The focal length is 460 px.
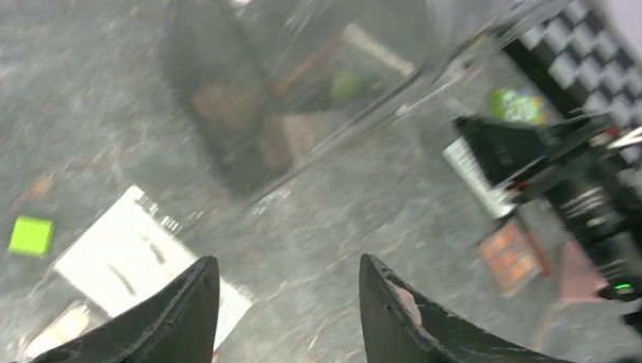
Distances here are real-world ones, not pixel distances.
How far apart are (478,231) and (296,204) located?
0.23 metres

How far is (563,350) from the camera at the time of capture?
570 mm

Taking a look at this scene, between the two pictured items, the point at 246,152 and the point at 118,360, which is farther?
the point at 246,152

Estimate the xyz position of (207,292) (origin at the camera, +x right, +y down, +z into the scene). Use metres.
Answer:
(-0.031, 0.030, 0.121)

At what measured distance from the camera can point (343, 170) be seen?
49.7 cm

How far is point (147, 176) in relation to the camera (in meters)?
0.41

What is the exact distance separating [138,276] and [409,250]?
0.28 meters

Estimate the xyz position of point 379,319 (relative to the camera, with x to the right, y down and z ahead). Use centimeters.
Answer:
(1.4, 3.3, 10.9)

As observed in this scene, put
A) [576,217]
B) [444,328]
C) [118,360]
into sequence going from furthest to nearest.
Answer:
[576,217] → [444,328] → [118,360]

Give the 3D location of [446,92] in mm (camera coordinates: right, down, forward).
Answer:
(155, -110, 587)

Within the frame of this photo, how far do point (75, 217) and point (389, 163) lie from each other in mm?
325

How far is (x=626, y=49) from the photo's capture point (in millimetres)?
707

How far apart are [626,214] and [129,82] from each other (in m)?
0.44

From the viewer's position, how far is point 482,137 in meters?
0.43

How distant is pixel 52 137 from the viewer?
0.38 meters

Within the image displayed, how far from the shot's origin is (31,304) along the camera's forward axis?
0.35m

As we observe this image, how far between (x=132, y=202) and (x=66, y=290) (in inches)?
3.54

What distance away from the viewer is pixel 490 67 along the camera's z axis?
2.069 feet

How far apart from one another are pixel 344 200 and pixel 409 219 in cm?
8.3

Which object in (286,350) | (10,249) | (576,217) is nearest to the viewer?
(10,249)

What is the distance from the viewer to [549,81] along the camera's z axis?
0.63m

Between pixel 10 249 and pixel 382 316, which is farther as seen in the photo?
pixel 10 249
